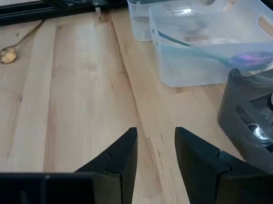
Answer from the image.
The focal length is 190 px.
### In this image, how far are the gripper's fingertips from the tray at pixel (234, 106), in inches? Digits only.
5.8

